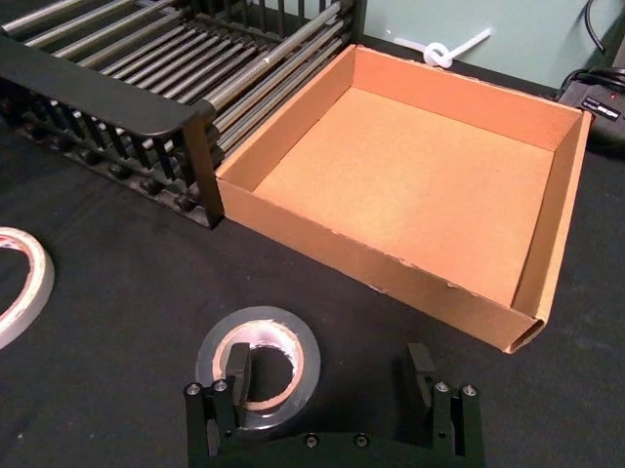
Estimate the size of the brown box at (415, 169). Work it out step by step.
Actual span ≈ 20.3 cm
Edge pixels: (283, 106), (564, 241)
Span in pixels = √((564 - 283)² + (241 - 106)²) = 312 px
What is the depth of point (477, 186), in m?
0.290
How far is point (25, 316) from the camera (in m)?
0.216
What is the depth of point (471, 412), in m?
0.145
